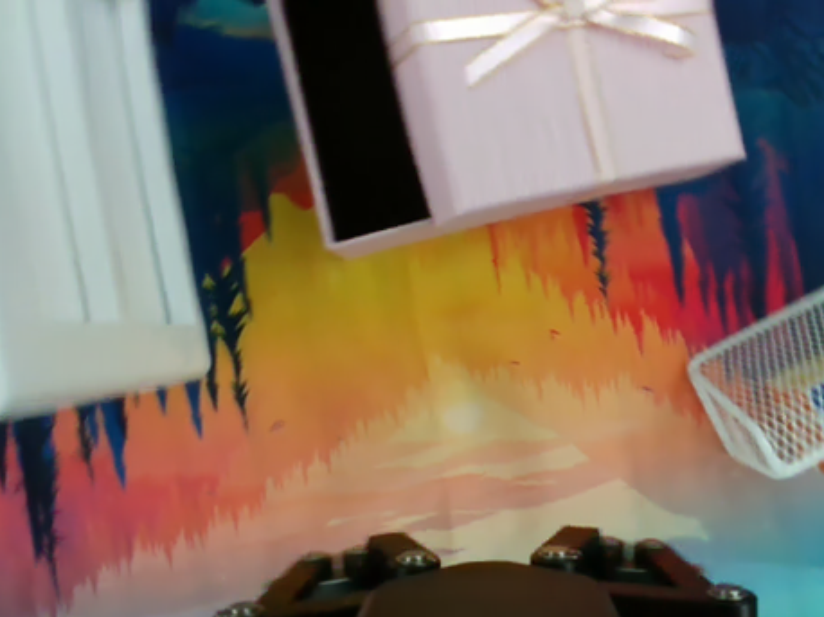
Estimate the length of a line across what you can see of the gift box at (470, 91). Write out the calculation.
Real span: about 20.2 cm
Opposite edges: (299, 131), (717, 35)
Apparent span = sqrt((717 - 299)^2 + (131 - 35)^2) = 429 px
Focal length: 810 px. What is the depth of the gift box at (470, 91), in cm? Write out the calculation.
Depth = focal length * real span / apparent span = 810 * 20.2 / 429 = 38.1 cm
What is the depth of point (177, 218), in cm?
43.2
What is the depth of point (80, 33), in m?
0.356
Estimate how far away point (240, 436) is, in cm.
43.9
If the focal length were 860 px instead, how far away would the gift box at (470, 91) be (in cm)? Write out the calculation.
Depth = focal length * real span / apparent span = 860 * 20.2 / 429 = 40.5 cm
